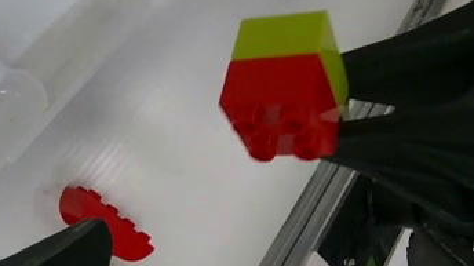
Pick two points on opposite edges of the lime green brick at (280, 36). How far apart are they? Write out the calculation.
Physical size ≈ 3.9 cm
Edge pixels: (244, 21), (344, 63)
Size in the image = √((344 − 244)² + (63 − 21)²) = 108 px
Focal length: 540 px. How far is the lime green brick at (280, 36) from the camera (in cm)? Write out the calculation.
Distance from the camera = focal length × physical size ÷ size in the image = 540 × 3.9 ÷ 108 = 19.5 cm
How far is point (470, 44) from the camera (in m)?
0.19
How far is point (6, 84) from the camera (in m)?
0.31
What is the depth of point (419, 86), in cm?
21.7
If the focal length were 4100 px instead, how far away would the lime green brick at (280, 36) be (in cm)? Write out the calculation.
Distance from the camera = focal length × physical size ÷ size in the image = 4100 × 3.9 ÷ 108 = 148.1 cm
